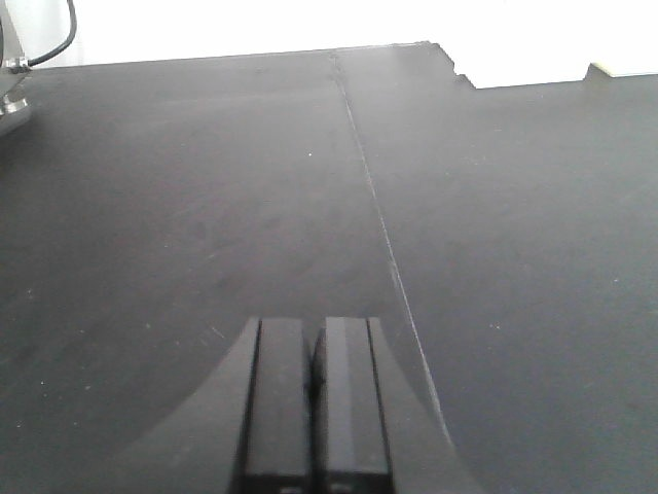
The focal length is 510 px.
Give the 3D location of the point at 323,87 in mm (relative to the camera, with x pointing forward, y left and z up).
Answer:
(641, -8, 172)

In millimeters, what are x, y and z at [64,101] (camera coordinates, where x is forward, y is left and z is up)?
(647, 320, 155)

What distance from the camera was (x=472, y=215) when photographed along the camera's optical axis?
1.285 ft

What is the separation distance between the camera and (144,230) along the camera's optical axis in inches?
15.91

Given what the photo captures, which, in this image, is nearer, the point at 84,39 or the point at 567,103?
the point at 567,103

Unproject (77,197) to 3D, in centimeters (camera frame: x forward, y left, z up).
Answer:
(45.2, 21.2, 2.4)

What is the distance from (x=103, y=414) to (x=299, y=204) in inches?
8.56

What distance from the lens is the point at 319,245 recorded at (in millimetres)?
373

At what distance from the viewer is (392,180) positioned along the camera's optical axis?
17.47 inches

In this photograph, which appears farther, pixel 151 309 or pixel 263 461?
pixel 151 309

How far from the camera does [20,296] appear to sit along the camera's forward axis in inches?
13.52

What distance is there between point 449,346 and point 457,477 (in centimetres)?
22.9

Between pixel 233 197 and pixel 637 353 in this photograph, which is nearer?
pixel 637 353

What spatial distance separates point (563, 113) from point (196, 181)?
14.90 inches

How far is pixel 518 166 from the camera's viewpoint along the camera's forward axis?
0.448 m

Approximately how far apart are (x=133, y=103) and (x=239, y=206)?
0.295 metres

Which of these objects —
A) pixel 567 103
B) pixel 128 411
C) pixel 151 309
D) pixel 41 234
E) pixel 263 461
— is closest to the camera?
pixel 263 461

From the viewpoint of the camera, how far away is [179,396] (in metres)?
0.270

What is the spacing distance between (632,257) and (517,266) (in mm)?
77

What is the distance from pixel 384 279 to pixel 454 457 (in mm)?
266

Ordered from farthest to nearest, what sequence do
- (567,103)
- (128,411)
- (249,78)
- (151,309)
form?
(249,78) → (567,103) → (151,309) → (128,411)

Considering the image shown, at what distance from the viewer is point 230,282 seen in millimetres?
344

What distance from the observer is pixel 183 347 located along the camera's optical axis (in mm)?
298
